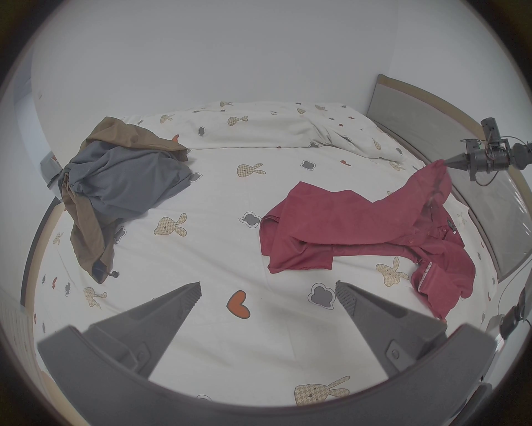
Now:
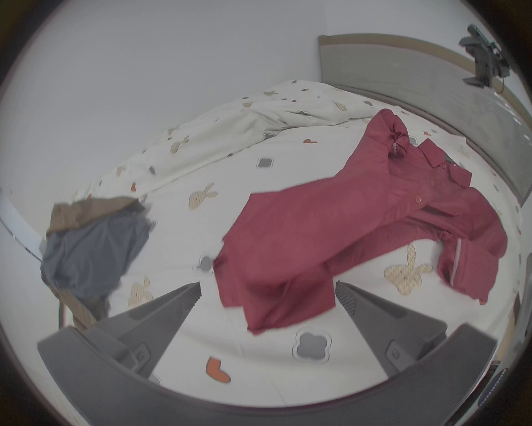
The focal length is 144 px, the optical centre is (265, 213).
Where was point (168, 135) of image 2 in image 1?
[220, 107]
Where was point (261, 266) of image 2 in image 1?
[311, 225]
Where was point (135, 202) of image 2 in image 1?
[183, 150]
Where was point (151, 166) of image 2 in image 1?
[202, 127]
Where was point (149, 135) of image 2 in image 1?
[201, 99]
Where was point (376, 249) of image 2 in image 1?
[374, 249]
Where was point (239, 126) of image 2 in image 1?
[294, 127]
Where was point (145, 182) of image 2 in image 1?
[190, 139]
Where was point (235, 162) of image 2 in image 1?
[283, 154]
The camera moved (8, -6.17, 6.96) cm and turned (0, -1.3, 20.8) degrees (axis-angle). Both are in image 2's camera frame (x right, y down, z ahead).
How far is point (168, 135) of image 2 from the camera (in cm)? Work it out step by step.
In image 1: (220, 107)
Lens distortion: too large to triangulate
Depth by eye: about 62.4 cm
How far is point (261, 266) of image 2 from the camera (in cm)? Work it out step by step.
In image 1: (311, 225)
Lens distortion: small
Corrected for the turn = (311, 225) rotated by (0, 1.3, -20.8) degrees = (316, 207)
Shift in y = 207 - 266 = -59 px
Pixels from centre = 207 - 213 = -6 px
Depth = (focal length * move down - pixels from centre * move ahead) / shift = (144 * (-6.17) - (-6) * 6.96) / (-59) = (-888.48 - (-41.76)) / (-59) = -846.72 / (-59) = 14.4 cm
